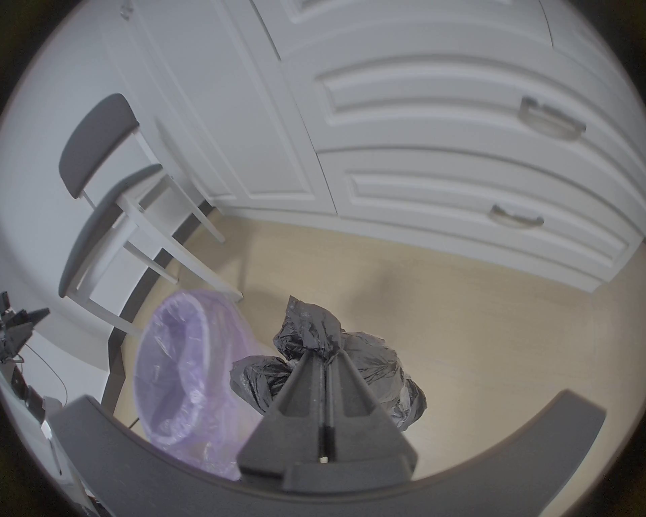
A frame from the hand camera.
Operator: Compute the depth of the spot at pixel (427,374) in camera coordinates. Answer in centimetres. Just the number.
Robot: 26.2
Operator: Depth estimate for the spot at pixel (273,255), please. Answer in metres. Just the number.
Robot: 0.585
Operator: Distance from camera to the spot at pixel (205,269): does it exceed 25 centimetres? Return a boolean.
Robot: True
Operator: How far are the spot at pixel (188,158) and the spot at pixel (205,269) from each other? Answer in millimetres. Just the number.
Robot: 544
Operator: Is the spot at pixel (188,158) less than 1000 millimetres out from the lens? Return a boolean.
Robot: True
